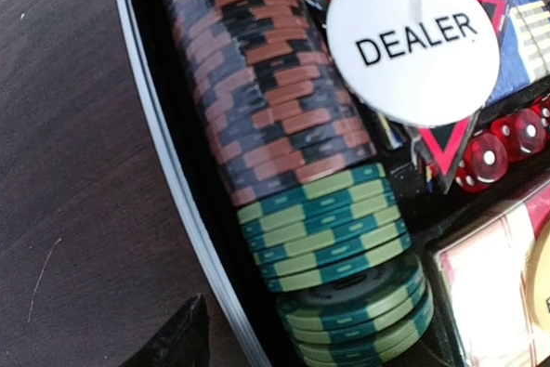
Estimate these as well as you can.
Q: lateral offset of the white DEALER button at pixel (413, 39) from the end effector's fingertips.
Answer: 3.1 centimeters to the right
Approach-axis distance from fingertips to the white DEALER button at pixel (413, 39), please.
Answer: 1.2 centimeters
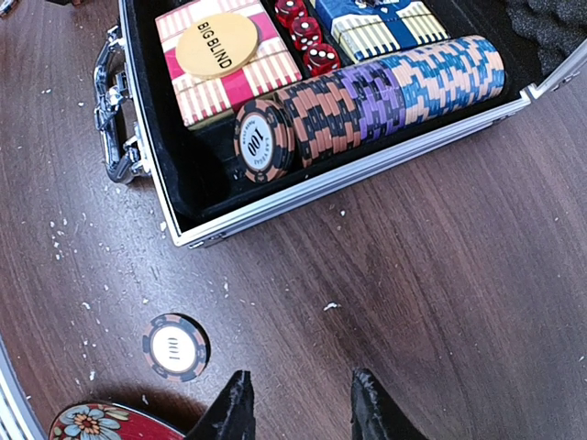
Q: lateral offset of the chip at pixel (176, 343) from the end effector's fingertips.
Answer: 6.8 centimeters to the left
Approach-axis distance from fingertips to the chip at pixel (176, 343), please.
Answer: 4.9 centimeters
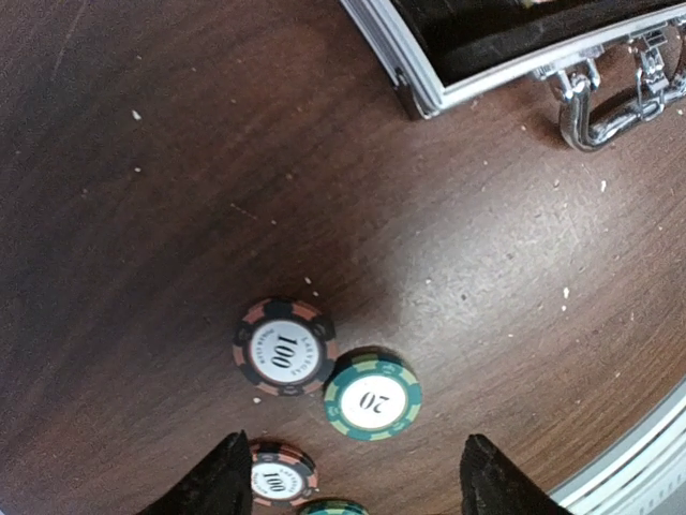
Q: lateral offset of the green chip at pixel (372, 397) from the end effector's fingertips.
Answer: 0.6 centimeters to the right
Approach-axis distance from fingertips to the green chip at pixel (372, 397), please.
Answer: 4.2 centimeters
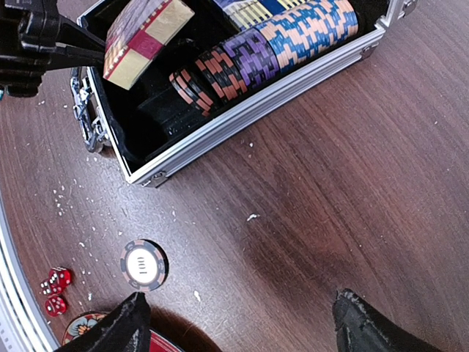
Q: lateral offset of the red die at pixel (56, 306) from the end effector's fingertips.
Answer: 17.0 centimeters to the left
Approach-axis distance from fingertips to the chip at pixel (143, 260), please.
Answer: 6.5 centimeters
